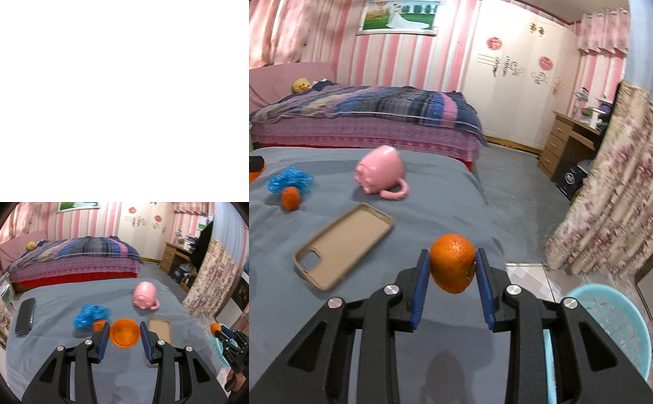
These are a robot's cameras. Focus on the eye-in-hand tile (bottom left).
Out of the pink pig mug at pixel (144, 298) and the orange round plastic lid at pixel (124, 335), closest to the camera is the orange round plastic lid.
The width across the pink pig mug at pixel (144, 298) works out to 3 in.
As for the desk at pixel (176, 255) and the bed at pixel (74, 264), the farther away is the desk.
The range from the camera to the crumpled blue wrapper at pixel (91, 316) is 9 in.
